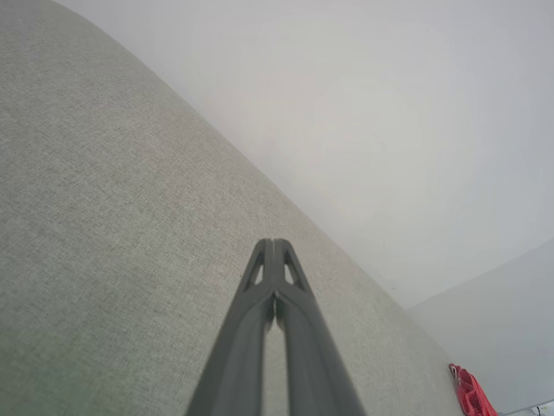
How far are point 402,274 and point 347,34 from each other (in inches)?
23.60

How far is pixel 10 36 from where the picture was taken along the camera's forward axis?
0.246 m

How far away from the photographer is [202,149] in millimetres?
355

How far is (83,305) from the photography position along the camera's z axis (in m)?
0.162

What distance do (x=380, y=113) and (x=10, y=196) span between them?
1.809 feet

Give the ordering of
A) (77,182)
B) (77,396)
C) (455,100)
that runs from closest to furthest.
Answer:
(77,396)
(77,182)
(455,100)

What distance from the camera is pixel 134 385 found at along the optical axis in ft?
0.522

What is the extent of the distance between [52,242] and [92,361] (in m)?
0.073

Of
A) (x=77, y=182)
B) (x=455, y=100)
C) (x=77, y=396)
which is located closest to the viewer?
(x=77, y=396)

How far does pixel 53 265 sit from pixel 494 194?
75.1cm

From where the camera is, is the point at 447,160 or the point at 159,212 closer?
the point at 159,212

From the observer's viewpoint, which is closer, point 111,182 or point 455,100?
point 111,182

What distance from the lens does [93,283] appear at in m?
0.171

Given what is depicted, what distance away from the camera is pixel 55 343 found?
14.4 cm

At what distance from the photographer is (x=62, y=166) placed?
0.656 ft

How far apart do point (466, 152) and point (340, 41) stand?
0.333 metres

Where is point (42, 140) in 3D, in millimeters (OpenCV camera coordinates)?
(-172, -49, 201)

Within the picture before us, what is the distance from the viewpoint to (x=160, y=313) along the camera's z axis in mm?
190

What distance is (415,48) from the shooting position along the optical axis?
0.469m

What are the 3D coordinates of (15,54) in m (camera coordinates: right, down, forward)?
(-0.233, -0.138, 0.236)

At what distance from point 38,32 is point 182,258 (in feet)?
0.960

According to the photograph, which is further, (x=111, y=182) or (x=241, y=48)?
(x=241, y=48)

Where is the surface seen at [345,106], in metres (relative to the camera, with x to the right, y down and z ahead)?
(0.132, -0.197, 0.546)
